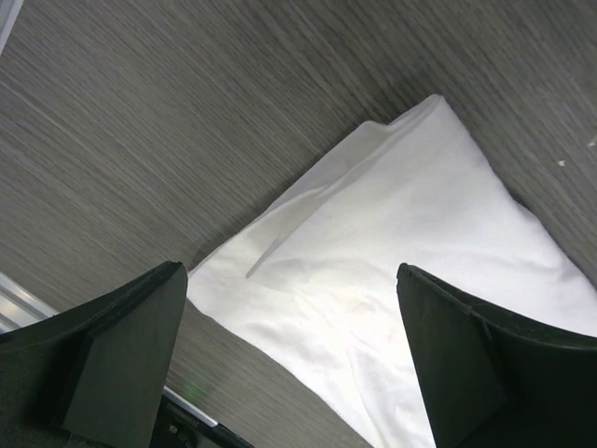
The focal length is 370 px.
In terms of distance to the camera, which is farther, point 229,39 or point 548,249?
point 548,249

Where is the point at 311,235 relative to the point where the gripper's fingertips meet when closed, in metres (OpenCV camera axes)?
(0.010, -0.013, 0.059)

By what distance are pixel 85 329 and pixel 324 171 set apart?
0.468ft

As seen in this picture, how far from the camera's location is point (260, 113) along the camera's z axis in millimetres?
188

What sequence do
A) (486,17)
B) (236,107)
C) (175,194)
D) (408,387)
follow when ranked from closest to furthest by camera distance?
(486,17), (236,107), (175,194), (408,387)

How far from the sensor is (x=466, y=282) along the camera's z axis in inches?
8.54

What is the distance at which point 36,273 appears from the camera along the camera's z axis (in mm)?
264

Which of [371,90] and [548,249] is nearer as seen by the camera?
[371,90]

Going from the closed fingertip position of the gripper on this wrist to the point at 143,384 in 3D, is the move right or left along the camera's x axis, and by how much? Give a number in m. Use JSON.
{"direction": "left", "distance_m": 0.042}

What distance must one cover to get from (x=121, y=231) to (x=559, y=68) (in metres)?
0.253

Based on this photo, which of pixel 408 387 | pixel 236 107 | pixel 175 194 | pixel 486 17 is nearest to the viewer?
pixel 486 17

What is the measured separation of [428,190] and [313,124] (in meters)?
0.070

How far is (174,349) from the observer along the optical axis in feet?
0.922

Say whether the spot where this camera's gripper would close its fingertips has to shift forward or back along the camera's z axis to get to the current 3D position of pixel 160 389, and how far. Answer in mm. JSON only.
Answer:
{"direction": "back", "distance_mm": 29}

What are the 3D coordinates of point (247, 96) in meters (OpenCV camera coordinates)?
(-0.026, -0.066, 0.185)

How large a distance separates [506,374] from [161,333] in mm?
100

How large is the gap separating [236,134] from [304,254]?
3.02 inches

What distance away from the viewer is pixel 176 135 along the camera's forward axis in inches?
7.89

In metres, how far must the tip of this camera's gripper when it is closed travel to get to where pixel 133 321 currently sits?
0.065

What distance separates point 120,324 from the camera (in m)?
0.093

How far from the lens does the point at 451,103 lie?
0.571 ft

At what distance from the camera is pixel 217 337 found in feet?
0.882

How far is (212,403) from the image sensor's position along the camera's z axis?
307 mm

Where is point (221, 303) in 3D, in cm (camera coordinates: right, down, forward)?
(-5.0, 5.0, 23.5)

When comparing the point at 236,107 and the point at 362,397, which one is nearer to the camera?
the point at 236,107

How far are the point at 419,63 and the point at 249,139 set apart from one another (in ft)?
0.299

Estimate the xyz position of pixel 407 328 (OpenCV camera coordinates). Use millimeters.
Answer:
(40, 38, 136)
